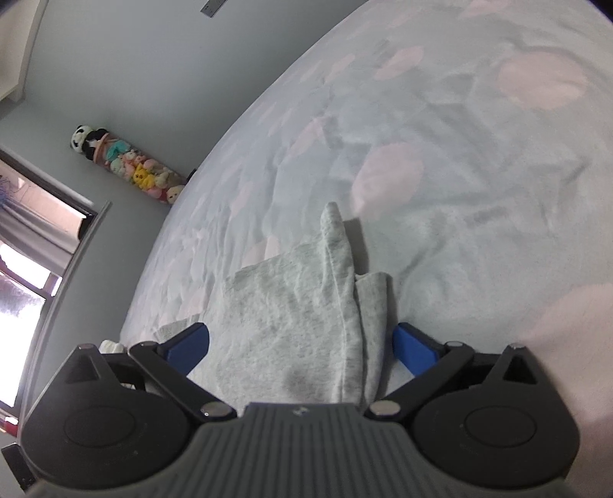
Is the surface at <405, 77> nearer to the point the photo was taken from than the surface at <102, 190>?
yes

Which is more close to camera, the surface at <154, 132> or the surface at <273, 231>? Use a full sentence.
In the depth comparison of the surface at <154, 132> and the surface at <273, 231>, the closer one is the surface at <273, 231>.

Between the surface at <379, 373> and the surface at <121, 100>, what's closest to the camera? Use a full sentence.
Out of the surface at <379, 373> and the surface at <121, 100>, closest to the camera is the surface at <379, 373>.

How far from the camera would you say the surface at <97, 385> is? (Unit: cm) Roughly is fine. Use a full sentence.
The surface at <97, 385> is at a depth of 5 cm.

